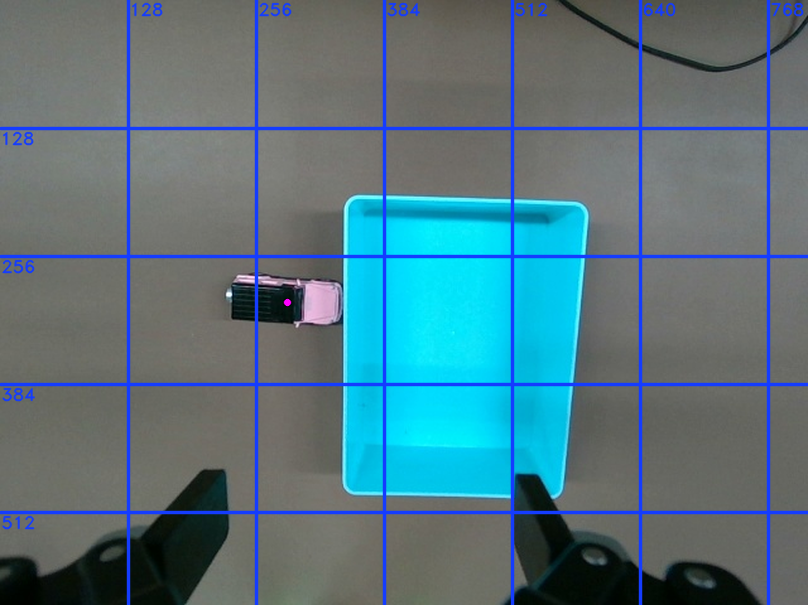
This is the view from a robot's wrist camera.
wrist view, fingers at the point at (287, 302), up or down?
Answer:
Up.
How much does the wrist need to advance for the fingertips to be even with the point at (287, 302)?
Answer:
39.3 cm.
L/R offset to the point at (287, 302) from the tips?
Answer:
12.0 cm left.
